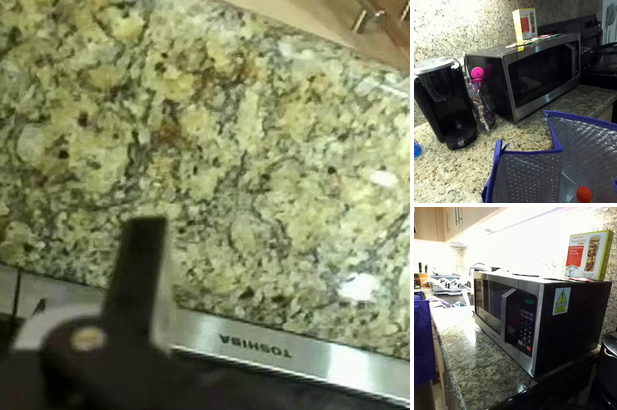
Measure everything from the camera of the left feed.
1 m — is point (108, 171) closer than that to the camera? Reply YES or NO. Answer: YES
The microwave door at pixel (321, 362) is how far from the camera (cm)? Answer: roughly 59.4 cm
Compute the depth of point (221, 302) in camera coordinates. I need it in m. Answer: roughly 0.625 m
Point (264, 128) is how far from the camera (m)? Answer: roughly 0.561 m
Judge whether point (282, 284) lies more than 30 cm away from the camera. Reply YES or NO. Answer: YES
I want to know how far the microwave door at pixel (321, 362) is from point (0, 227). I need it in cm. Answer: roughly 22.2 cm
